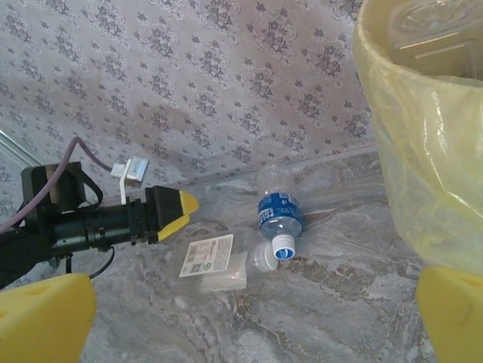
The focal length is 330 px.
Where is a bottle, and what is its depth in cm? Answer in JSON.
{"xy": [279, 215], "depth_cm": 46.5}
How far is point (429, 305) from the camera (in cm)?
8.8
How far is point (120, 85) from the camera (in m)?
0.603
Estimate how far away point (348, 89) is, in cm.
50.7
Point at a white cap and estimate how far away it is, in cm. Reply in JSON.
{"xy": [283, 244], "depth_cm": 44.7}
